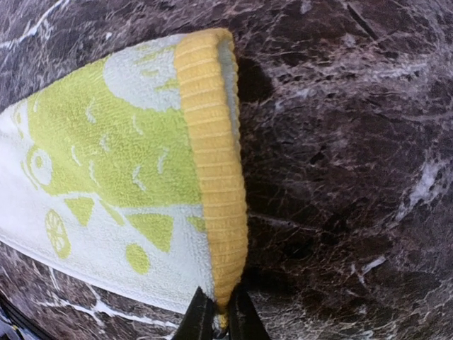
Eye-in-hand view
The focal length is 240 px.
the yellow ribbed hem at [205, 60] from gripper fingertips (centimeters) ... 9.0
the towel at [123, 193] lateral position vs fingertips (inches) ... left 1.8
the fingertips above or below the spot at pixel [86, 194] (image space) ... below
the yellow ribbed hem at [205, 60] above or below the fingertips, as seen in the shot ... above
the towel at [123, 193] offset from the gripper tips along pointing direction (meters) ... 0.031
